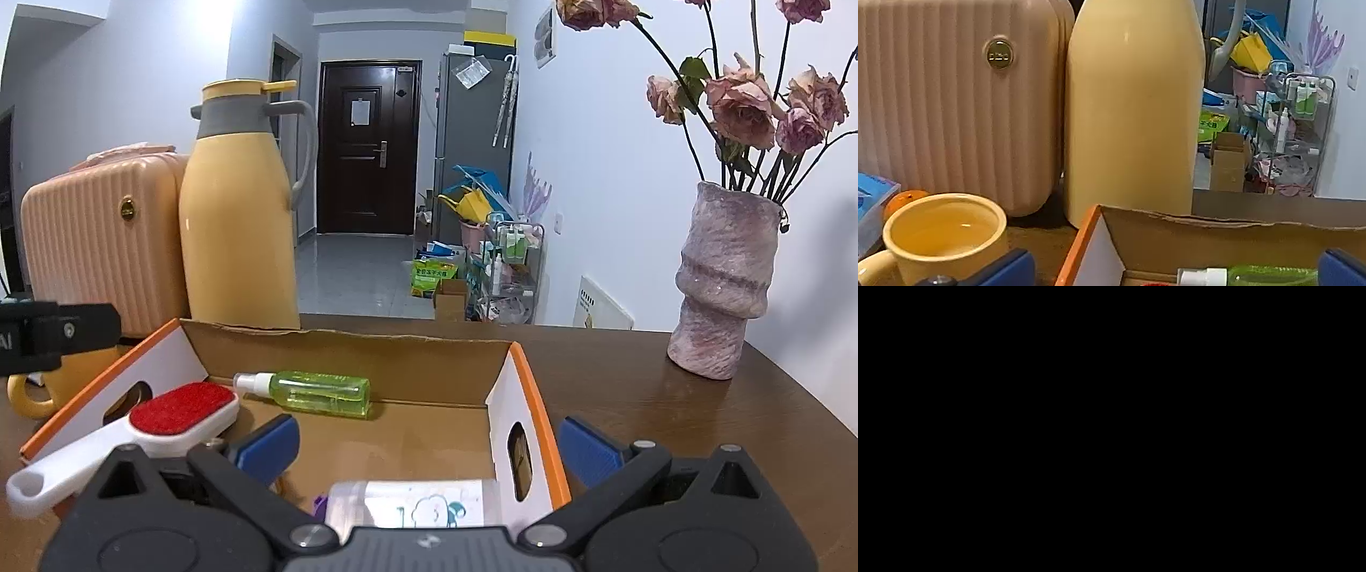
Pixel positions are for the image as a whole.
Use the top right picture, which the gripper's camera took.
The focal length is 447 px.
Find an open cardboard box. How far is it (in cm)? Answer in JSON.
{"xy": [1276, 231], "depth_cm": 36.3}
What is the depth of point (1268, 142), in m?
2.199
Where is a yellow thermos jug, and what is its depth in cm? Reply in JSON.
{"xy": [1136, 80], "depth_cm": 39.4}
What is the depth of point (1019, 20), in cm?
36.5
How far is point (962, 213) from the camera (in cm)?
33.0
